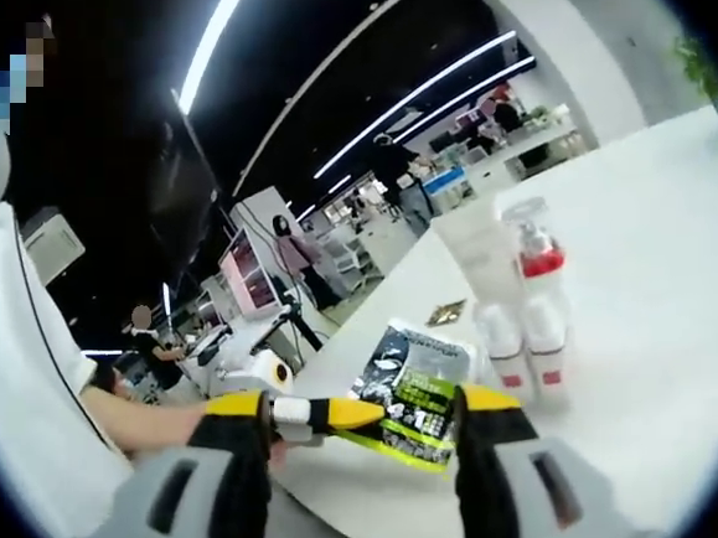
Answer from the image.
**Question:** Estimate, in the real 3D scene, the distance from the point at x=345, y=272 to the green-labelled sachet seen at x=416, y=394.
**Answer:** 346 cm or so.

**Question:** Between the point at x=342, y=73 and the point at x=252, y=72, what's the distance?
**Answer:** About 129 cm, straight-line.

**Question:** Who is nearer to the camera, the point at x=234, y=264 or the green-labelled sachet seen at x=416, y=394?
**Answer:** The nearer one is the green-labelled sachet seen at x=416, y=394.

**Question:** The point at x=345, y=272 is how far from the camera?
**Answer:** Roughly 365 cm from the viewpoint.

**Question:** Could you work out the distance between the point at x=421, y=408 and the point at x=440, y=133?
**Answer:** The distance is about 556 cm.

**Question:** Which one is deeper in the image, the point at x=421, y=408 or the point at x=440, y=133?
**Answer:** I think the point at x=440, y=133.

